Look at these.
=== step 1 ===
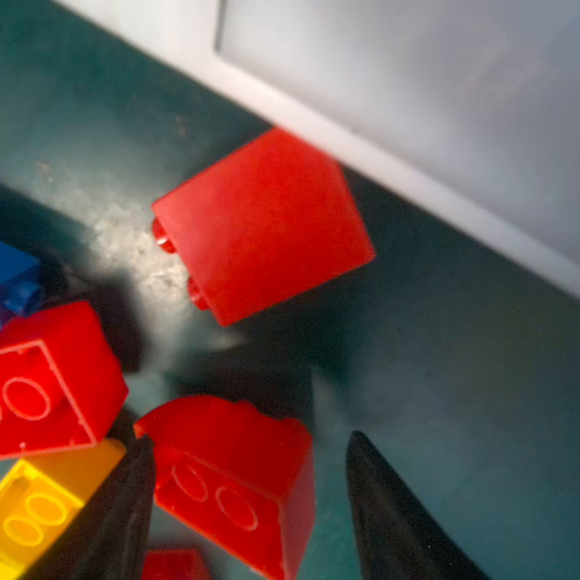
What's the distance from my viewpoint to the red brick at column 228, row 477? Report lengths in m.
0.082
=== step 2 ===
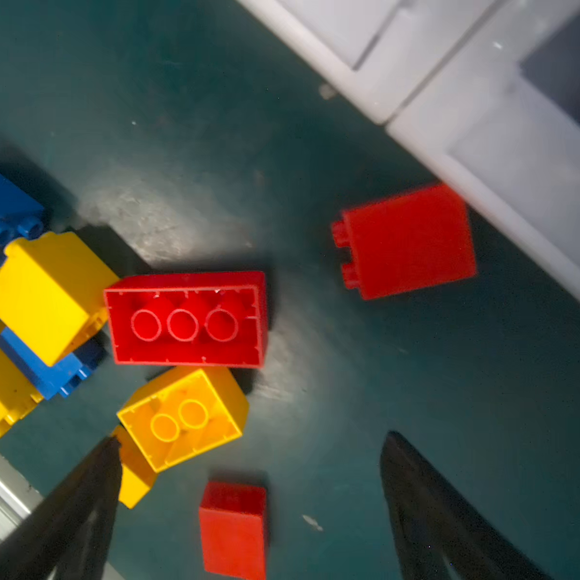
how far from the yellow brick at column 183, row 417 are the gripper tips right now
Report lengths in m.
0.054
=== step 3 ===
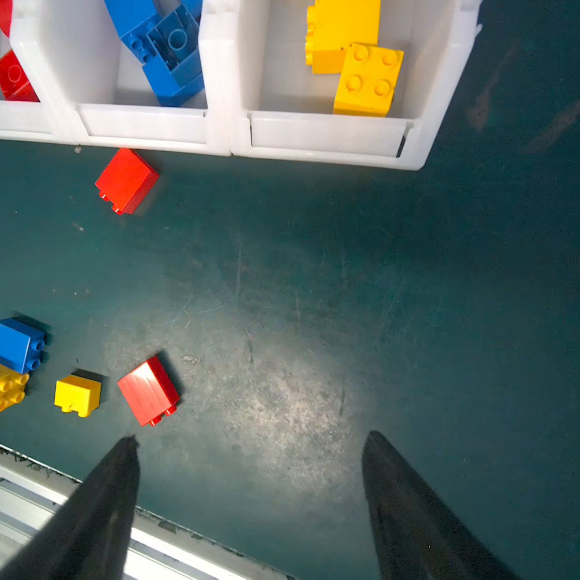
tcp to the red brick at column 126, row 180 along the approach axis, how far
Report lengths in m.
0.192
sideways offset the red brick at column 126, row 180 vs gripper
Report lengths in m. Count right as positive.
-0.086
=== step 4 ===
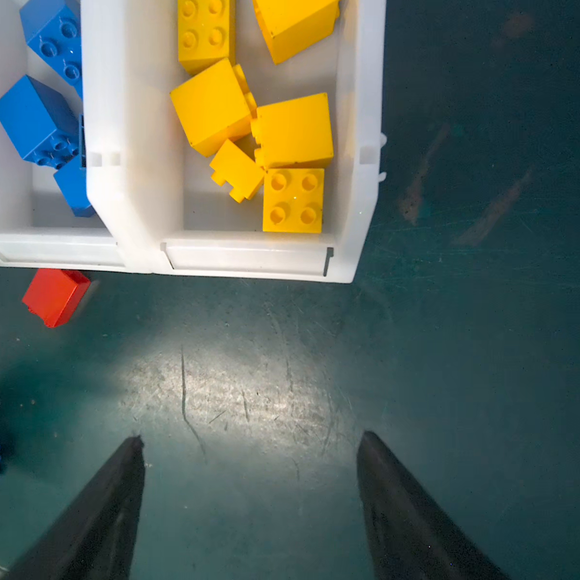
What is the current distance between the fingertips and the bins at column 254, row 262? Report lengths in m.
0.105
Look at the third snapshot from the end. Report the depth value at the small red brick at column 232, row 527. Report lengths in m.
0.159
